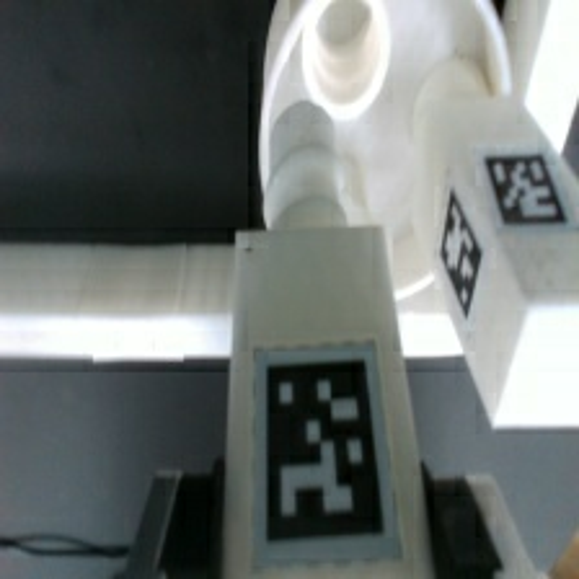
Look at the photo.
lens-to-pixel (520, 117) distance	6.1 inches
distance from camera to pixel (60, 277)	8.7 inches
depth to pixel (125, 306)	8.4 inches
